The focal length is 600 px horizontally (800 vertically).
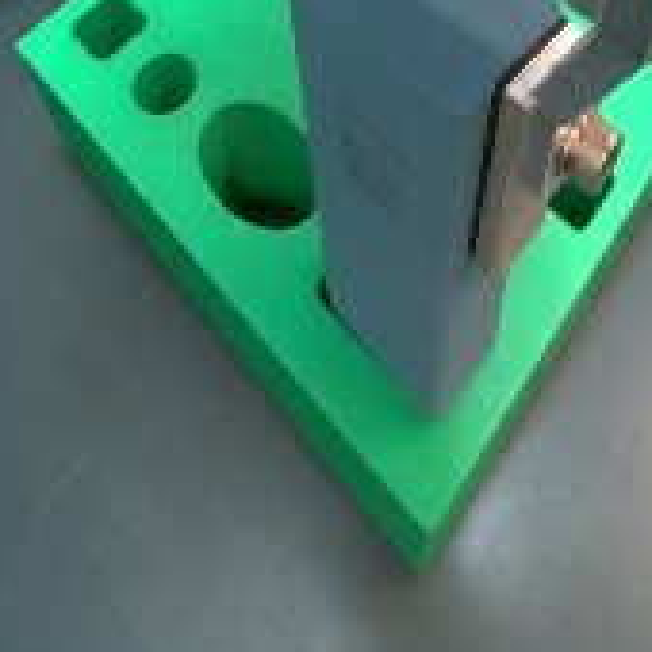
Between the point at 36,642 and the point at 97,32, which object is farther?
the point at 97,32

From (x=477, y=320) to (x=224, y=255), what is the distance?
3.79 inches

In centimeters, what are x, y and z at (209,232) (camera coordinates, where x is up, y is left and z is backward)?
(2.6, 4.2, -22.2)

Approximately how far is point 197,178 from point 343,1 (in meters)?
0.12

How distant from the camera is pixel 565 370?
244mm

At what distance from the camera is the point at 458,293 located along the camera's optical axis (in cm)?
14.3

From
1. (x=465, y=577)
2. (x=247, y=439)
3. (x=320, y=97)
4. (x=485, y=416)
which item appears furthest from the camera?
(x=247, y=439)

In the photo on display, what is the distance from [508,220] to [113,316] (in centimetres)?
19.9

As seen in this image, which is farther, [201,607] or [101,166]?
[101,166]

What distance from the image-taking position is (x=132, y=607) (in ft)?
0.74

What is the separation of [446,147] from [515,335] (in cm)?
10.0

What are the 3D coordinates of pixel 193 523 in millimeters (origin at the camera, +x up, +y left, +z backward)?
(-56, 49, -236)

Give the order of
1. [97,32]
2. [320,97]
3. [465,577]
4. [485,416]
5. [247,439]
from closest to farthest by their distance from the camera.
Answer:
[320,97]
[485,416]
[465,577]
[247,439]
[97,32]

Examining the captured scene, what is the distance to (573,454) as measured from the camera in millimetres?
232

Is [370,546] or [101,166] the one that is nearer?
[370,546]

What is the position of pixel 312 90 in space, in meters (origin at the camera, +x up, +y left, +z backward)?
(0.041, 0.003, -0.138)

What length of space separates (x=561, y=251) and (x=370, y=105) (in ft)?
0.37

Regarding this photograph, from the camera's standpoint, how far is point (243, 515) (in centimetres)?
23.5

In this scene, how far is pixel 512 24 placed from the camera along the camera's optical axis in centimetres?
10.9

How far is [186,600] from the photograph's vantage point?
226 mm

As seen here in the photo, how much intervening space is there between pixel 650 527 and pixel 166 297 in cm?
21.0

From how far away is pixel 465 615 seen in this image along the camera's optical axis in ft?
0.71

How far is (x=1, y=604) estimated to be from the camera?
0.23 m
